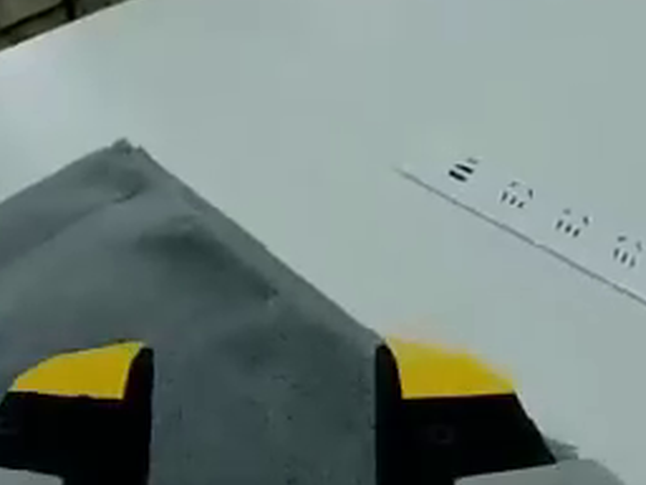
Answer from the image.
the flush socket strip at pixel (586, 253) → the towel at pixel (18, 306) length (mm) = 331
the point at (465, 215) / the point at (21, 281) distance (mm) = 271
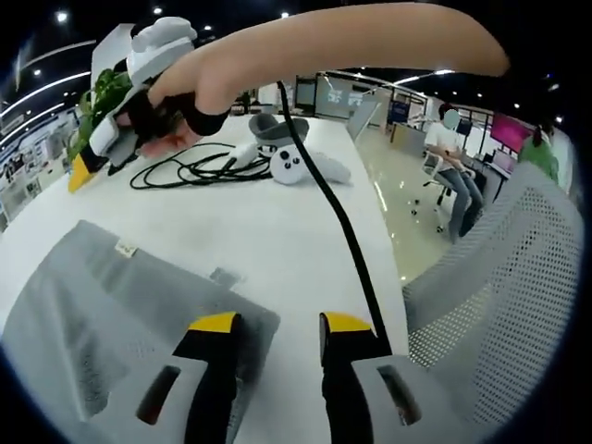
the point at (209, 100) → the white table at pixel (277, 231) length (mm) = 147
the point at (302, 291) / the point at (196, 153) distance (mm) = 441
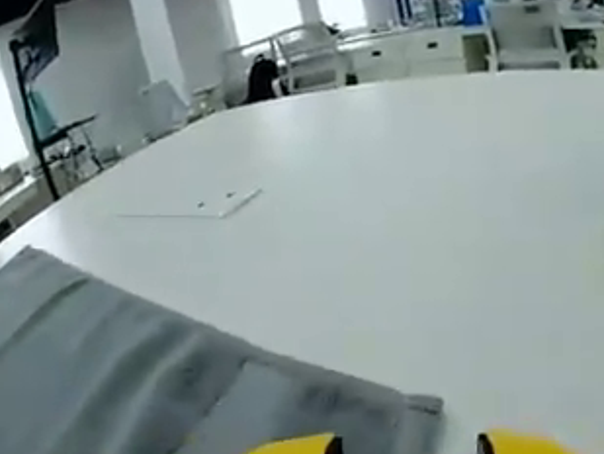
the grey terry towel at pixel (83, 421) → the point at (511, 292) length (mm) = 238
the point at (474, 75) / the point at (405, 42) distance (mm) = 2009
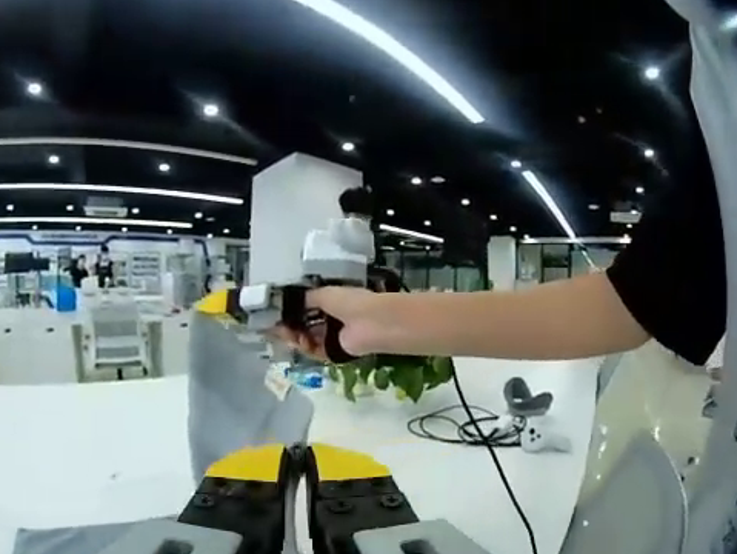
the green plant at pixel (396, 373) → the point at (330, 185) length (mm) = 3408
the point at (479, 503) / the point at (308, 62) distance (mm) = 3094
